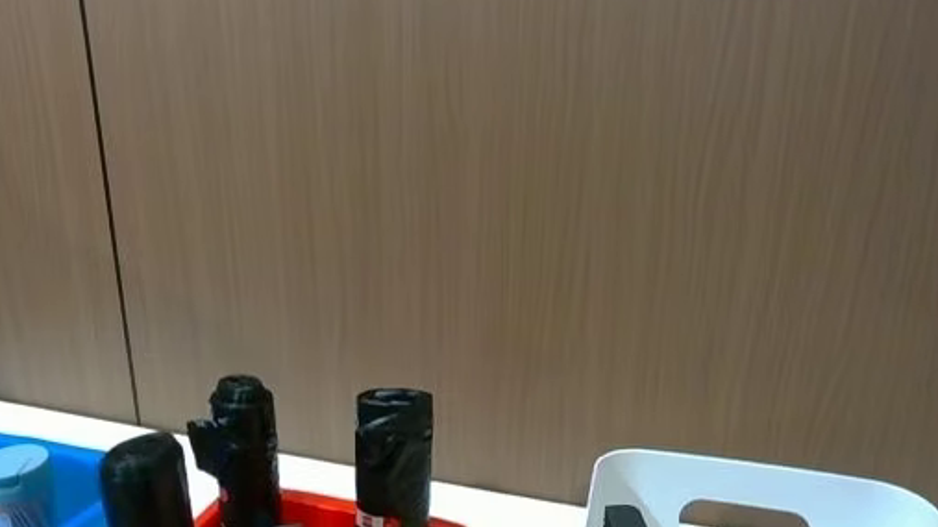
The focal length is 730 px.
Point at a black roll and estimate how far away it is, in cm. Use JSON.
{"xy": [394, 418], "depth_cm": 41.3}
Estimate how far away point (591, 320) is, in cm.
56.1
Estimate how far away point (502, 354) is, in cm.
59.2
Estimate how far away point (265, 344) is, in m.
0.66
